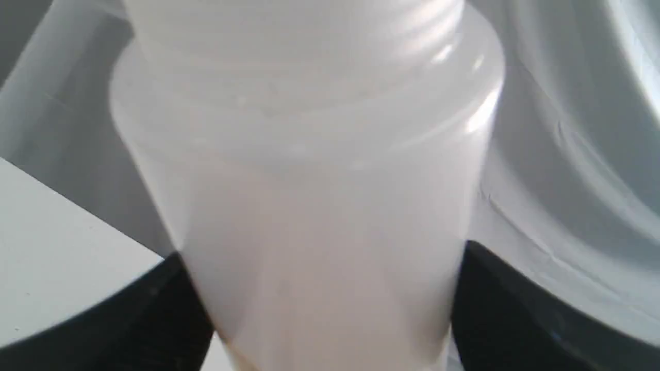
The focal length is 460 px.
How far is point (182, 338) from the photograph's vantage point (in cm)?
9.6

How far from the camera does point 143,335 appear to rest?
7.7 cm

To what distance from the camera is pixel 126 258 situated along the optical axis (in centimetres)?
36.9

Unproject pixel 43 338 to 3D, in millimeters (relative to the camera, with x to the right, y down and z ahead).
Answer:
(-43, 25, 69)

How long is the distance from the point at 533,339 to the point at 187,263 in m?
0.069

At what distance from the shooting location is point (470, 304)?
10.5 cm

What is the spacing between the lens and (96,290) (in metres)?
0.328

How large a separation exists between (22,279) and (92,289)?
0.149 feet

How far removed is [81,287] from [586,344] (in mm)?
334

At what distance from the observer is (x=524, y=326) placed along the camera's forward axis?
80 mm

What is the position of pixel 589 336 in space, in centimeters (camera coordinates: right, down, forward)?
(4.0, 2.5, 7.2)

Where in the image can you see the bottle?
(319, 206)

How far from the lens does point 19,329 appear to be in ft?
0.893

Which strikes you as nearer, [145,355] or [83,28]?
[145,355]

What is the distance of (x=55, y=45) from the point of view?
770 millimetres

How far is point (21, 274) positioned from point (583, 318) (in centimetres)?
32.7

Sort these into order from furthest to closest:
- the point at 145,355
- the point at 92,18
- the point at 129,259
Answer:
the point at 92,18 → the point at 129,259 → the point at 145,355

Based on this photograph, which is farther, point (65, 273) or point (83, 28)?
point (83, 28)
